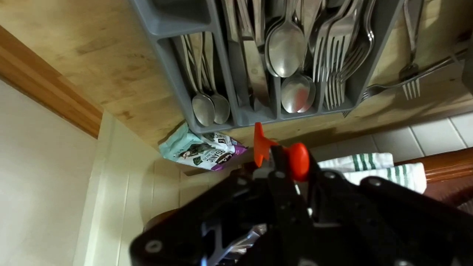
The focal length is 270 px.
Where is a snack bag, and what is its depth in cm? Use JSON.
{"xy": [203, 147], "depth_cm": 47.5}
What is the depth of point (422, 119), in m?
0.56
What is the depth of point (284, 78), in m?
0.36
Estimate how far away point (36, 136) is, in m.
1.59
